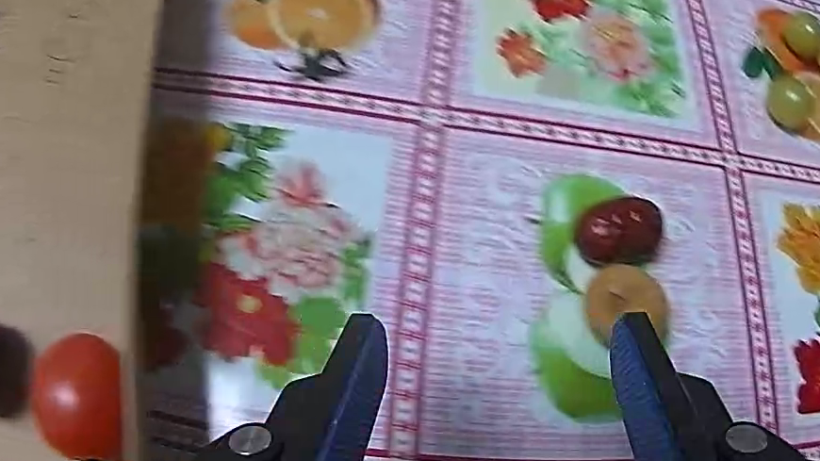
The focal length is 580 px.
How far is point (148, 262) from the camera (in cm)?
15.9
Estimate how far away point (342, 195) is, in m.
0.186
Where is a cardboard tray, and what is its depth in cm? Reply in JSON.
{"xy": [20, 143], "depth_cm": 15.8}
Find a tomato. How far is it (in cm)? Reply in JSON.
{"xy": [78, 373], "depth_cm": 11.1}
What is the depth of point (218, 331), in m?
0.155
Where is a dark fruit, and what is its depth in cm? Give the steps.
Position in the image: (622, 228)
Opposite edges: (575, 234), (662, 227)
Size in pixels = sqrt((662 - 575)**2 + (234 - 227)**2) = 87 px
Real size ~ 2.9 cm
Depth = focal length * real size / size in pixels = 580 * 2.9 / 87 = 19.3 cm
